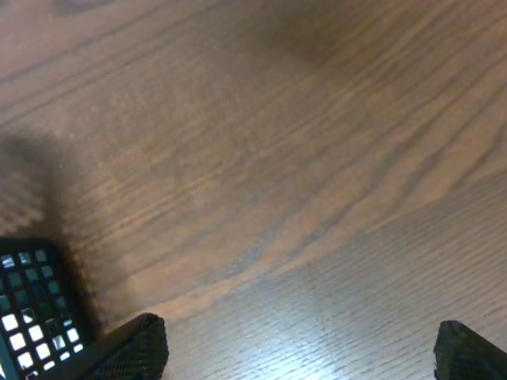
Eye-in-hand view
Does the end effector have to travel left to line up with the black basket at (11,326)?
yes
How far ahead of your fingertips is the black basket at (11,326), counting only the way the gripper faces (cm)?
Approximately 9.6 cm.
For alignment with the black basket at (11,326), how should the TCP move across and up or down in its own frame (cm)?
Left 16.8 cm, then down 8.2 cm.
